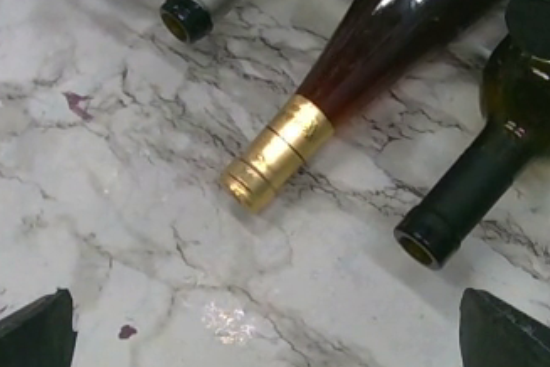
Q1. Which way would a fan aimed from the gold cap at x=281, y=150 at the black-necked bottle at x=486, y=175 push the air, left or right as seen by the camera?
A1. right

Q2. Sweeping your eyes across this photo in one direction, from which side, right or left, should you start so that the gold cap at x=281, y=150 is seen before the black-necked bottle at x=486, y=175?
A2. left

